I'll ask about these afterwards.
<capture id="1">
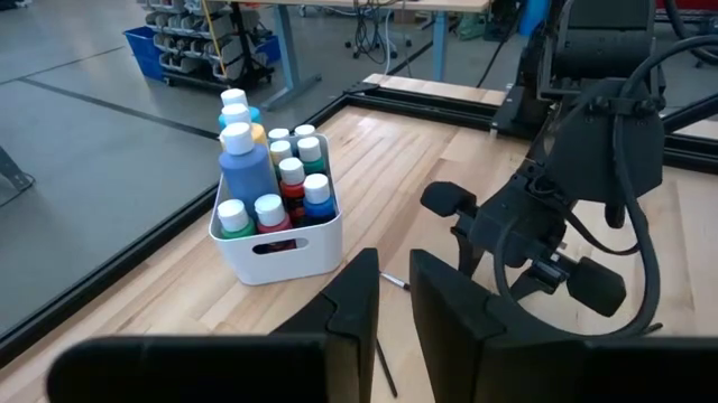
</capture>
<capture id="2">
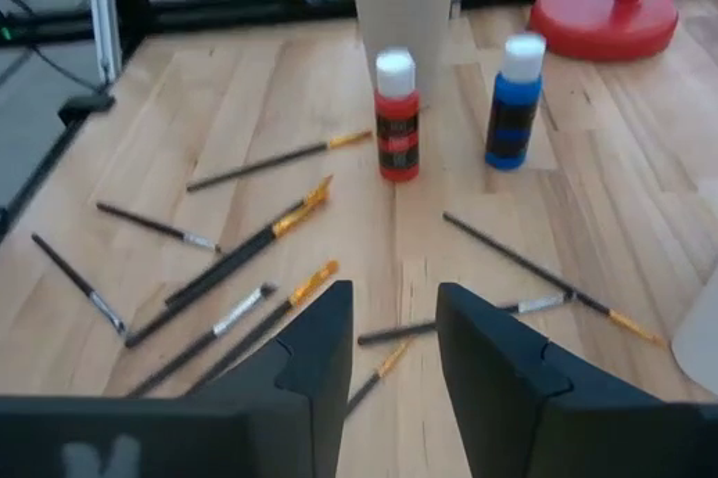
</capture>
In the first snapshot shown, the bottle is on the left.
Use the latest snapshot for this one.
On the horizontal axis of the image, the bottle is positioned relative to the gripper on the right.
